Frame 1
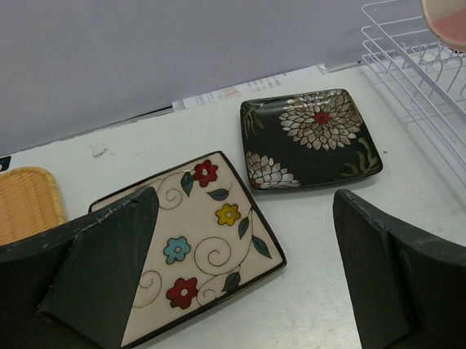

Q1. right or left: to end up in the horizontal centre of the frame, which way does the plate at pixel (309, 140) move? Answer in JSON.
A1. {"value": "left"}

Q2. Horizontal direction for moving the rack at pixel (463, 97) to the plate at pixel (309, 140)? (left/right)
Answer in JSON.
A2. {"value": "left"}

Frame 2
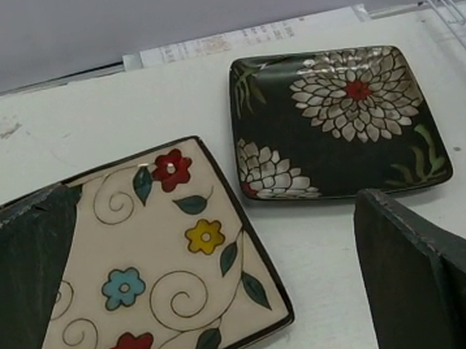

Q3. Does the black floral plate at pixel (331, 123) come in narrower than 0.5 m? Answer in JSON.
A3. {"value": true}

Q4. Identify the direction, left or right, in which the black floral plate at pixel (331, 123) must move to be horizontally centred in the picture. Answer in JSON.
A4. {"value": "left"}

